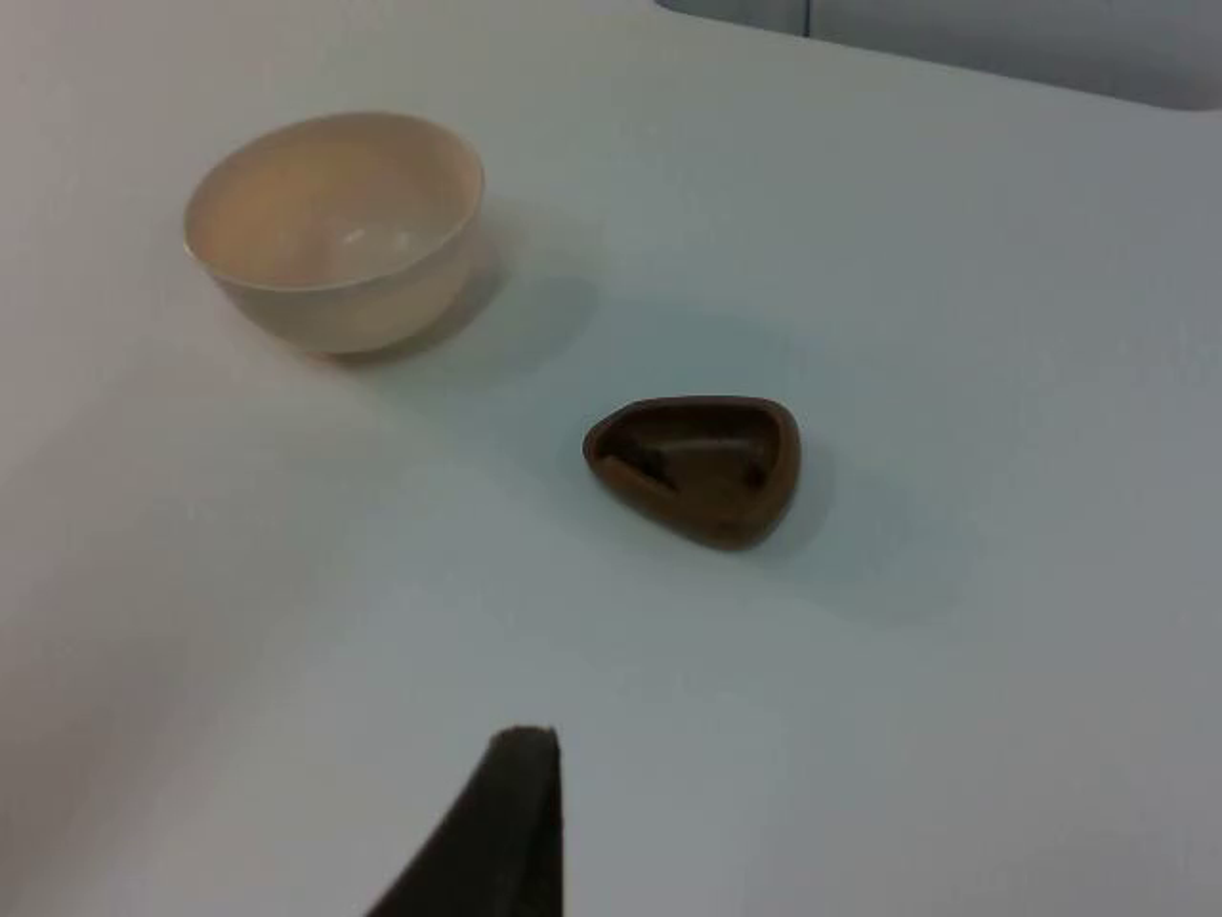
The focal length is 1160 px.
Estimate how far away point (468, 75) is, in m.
0.762
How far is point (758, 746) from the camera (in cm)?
42.7
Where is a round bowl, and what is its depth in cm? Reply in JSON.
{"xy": [333, 228], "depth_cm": 62.9}
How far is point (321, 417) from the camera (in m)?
0.560
